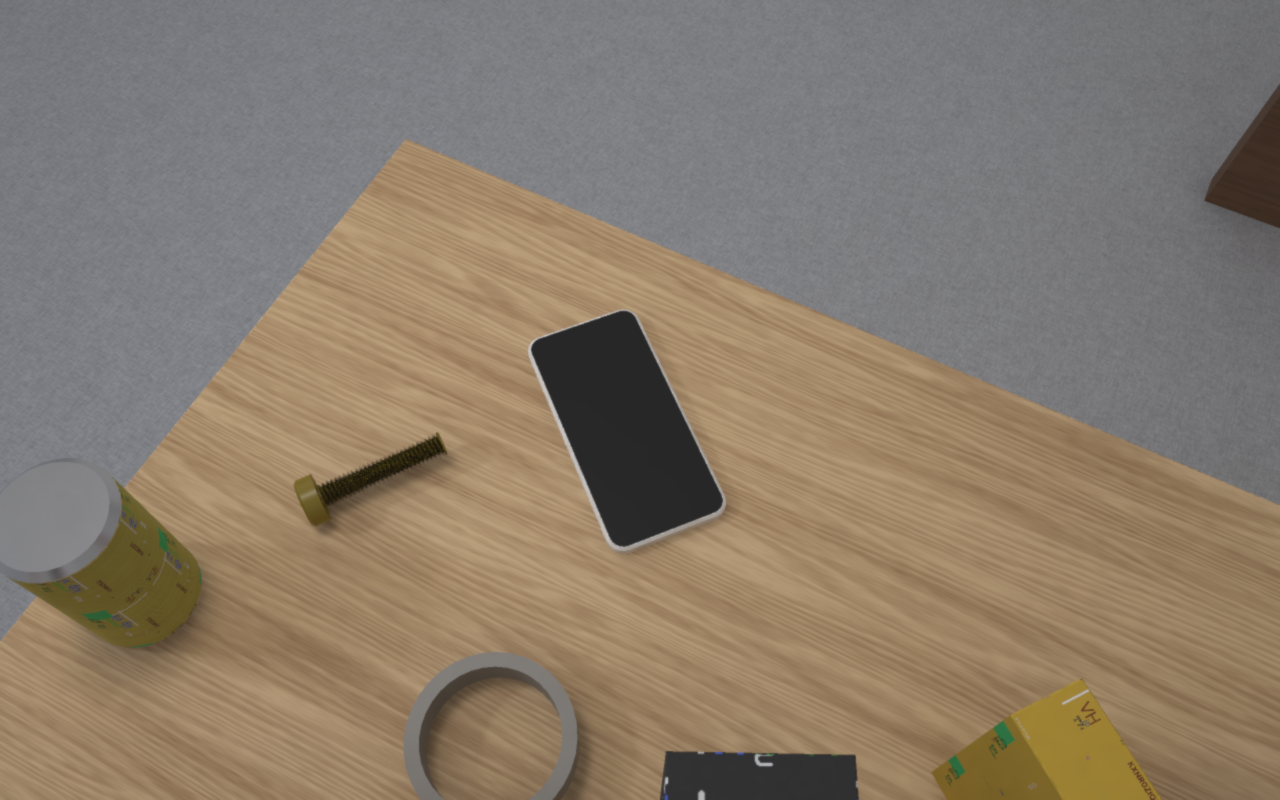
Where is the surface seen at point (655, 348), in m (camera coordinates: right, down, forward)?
(0.010, -0.034, 0.720)

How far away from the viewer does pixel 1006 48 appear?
6.983 ft

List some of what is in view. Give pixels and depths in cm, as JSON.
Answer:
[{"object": "can", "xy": [96, 553], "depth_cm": 52.6}, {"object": "phone", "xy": [625, 431], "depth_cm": 68.1}]

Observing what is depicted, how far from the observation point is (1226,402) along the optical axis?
1.76 metres

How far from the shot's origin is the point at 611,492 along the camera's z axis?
0.66 metres

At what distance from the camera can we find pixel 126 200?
76.59 inches

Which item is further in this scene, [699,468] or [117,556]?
[699,468]

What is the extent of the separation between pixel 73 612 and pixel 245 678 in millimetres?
100

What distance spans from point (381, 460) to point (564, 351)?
13.7 cm

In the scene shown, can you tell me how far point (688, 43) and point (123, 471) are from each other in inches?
50.74

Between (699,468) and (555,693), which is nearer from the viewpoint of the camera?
(555,693)

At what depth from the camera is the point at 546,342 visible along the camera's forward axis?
2.336 feet

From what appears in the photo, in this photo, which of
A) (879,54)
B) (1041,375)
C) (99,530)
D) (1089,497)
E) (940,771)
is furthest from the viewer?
(879,54)

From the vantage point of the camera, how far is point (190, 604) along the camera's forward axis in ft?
2.05

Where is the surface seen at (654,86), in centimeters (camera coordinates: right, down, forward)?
(2.8, -60.0, 207.9)

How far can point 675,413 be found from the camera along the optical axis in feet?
2.25

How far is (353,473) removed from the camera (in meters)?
0.65

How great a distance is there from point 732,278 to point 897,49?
1.57 meters
